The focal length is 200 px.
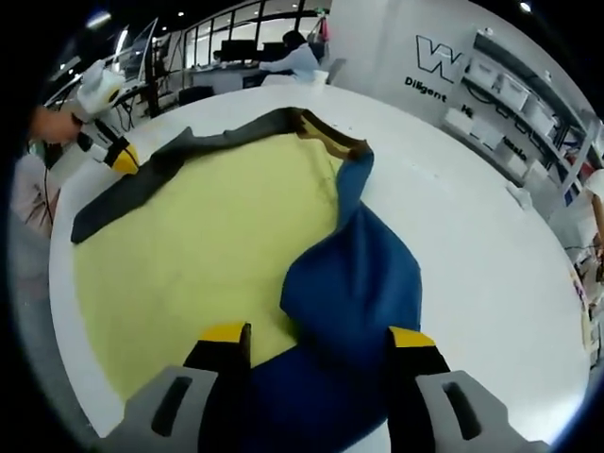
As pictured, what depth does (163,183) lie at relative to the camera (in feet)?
0.64

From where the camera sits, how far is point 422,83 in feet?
5.13

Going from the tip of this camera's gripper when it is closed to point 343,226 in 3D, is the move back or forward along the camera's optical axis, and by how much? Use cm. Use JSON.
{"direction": "forward", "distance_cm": 4.7}

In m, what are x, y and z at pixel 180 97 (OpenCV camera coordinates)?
(-1.662, -1.726, 1.623)

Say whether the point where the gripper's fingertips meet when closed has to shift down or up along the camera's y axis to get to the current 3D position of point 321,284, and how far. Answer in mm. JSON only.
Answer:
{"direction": "up", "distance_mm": 23}

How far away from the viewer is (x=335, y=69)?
1.48 m

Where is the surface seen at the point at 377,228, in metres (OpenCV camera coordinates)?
(0.059, -0.006, 0.175)

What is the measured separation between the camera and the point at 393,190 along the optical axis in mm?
254

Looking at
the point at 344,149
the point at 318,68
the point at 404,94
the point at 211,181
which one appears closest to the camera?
the point at 211,181

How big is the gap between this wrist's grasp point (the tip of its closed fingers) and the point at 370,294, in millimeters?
32

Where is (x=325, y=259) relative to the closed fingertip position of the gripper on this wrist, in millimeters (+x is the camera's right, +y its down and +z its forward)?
(-3, -38, 16)

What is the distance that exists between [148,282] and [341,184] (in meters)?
0.22

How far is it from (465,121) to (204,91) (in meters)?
2.79

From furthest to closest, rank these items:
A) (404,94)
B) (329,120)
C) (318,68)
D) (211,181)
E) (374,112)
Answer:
(404,94)
(318,68)
(374,112)
(329,120)
(211,181)

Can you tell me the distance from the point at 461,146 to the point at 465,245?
0.66 m

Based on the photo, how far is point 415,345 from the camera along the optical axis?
7.7 centimetres

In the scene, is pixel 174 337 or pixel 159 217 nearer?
pixel 174 337

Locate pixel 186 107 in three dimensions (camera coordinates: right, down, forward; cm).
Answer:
(-38.9, -39.3, 42.2)

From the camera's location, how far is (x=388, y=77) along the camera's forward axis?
1.72m

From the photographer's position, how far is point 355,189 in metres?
0.21

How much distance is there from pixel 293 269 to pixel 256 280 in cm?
3.4

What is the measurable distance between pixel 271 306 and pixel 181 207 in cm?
14.3

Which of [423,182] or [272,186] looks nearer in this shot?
[272,186]

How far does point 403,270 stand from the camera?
0.15m

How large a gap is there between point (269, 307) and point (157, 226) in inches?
5.69

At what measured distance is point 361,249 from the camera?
155 millimetres

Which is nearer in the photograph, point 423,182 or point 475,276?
point 475,276
